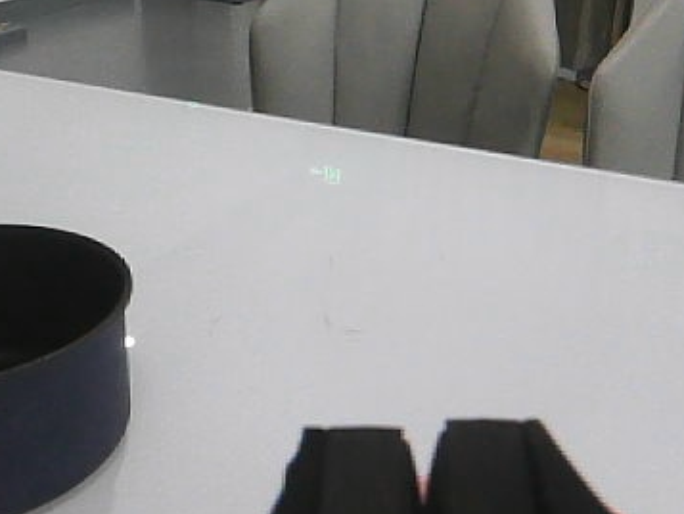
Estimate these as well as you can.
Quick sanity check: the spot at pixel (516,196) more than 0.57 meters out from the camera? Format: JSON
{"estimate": true}
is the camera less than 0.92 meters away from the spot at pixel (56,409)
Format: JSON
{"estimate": true}
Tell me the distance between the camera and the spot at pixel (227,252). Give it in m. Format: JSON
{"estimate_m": 0.730}
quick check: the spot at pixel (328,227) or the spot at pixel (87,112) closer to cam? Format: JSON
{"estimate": "spot at pixel (328,227)"}
